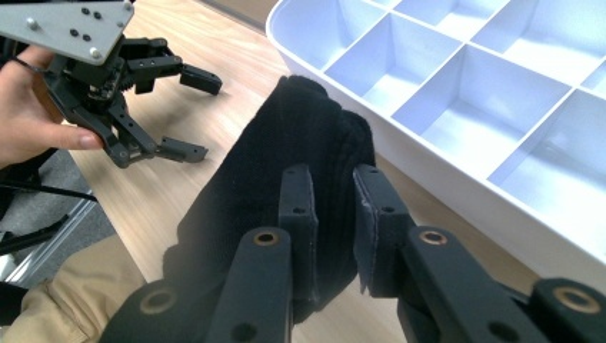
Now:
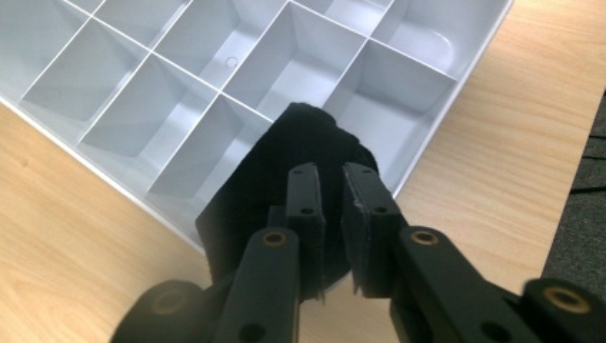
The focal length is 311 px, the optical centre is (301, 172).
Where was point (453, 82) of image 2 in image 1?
out of view
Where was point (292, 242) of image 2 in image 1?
on the gripper
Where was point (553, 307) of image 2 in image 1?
on the gripper
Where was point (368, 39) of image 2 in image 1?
out of view
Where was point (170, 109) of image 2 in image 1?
[439, 115]
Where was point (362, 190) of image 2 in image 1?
on the gripper
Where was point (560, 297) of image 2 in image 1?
on the gripper
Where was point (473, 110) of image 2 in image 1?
out of view
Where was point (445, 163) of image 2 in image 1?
out of view
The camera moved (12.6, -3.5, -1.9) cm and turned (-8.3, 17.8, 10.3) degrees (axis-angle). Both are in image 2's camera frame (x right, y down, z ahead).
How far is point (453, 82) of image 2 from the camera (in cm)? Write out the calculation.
Match in image 1: out of view, so can't triangulate
Depth by eye ≈ 18.8 cm
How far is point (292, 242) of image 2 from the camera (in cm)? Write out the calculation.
Match in image 1: it moves with the camera, so can't triangulate
Depth by eye ≈ 6.9 cm
